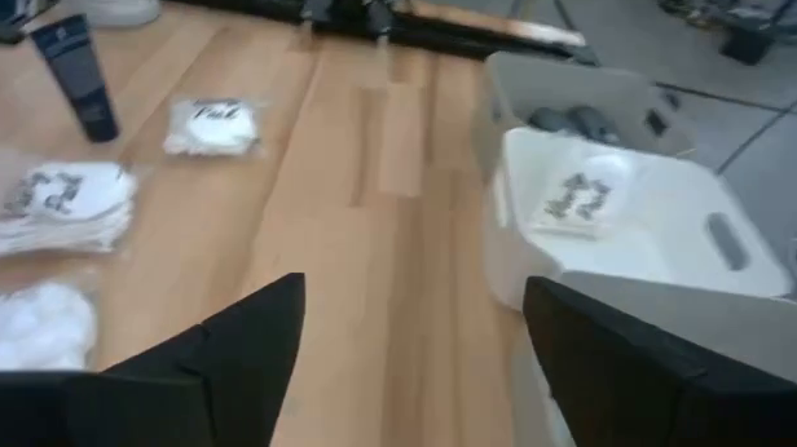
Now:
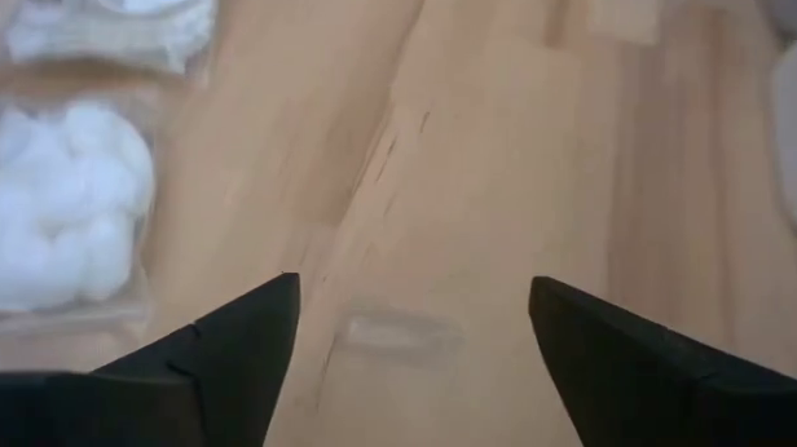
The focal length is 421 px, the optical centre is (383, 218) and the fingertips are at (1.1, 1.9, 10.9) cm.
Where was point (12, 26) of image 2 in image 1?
out of view
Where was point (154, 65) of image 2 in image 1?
[92, 250]
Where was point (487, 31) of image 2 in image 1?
[314, 201]
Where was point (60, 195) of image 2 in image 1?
[35, 346]
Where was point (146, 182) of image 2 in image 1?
[91, 328]
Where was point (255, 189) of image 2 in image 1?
[165, 322]
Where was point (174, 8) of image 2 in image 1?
[104, 212]
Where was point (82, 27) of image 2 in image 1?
[39, 232]
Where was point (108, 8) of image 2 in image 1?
[58, 217]
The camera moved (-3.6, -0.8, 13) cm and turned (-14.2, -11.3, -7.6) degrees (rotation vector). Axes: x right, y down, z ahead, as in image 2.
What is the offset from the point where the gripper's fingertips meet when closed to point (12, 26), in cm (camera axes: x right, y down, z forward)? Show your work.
In image 1: out of view, so can't triangulate
Depth ≈ 18.6 cm
Right of the camera ≈ -16.6 cm
Down from the camera ≈ -8.6 cm
Offset = (right, down, depth) - fingertips = (-16.6, -8.6, 18.6) - (1.1, 1.9, 10.9) = (-17.7, -10.5, 7.7) cm
Between the fingers? no
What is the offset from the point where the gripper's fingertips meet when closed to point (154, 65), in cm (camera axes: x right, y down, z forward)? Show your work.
In image 1: (92, 250)
Lens distortion: small
Without the rotation = (92, 250) rotated by (14.2, 11.3, 7.6) degrees = (202, 116)
Disparity in y = 116 - 65 = 51 px
Pixels from centre = 116 - 218 = -102 px
Depth = (focal length * move down - pixels from centre * move ahead) / disparity = (421 * (-0.8) - (-102) * 13) / 51 = (-336.8 - (-1326)) / 51 = 989.2 / 51 = 19.4 cm
Right of the camera = (x - centre x) * depth / focal length = (154 - 383) * 19.4 / 421 = -10.6 cm
Down from the camera = (y - centre y) * depth / focal length = (65 - 218) * 19.4 / 421 = -7.1 cm
Offset = (right, down, depth) - fingertips = (-10.6, -7.1, 19.4) - (1.1, 1.9, 10.9) = (-11.7, -9.0, 8.5) cm
Between the fingers? no
